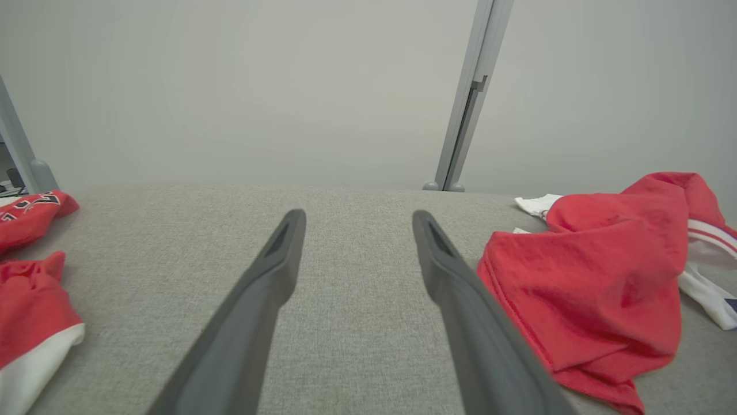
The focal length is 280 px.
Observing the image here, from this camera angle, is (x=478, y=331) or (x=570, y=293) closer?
(x=478, y=331)

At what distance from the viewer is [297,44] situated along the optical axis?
0.558 metres

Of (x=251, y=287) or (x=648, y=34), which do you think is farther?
(x=648, y=34)

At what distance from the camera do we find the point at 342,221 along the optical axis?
31.9 centimetres

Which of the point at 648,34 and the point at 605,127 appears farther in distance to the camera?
the point at 605,127

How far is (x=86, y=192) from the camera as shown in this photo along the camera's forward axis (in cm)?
34.7

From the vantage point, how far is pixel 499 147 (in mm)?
692

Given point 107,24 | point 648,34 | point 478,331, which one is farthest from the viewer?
point 648,34

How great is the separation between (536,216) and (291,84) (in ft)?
1.700

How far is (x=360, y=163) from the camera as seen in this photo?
0.691 metres

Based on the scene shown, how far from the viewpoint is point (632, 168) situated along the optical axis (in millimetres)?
733

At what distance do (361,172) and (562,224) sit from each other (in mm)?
483

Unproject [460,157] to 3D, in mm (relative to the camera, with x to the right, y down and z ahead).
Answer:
(233, -103, 705)

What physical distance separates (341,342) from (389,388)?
4.1 cm

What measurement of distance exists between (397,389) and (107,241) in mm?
291

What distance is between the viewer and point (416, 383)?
0.563 feet

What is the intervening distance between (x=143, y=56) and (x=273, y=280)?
70.7 centimetres

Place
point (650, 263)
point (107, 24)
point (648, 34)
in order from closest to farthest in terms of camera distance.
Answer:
1. point (650, 263)
2. point (107, 24)
3. point (648, 34)

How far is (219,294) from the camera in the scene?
0.706 ft

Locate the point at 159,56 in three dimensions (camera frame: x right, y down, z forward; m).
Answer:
(-0.418, -0.286, 0.551)

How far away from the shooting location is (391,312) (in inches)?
8.40

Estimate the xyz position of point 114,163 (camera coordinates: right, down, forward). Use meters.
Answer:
(-0.605, -0.085, 0.657)

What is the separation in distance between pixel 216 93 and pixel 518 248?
634mm
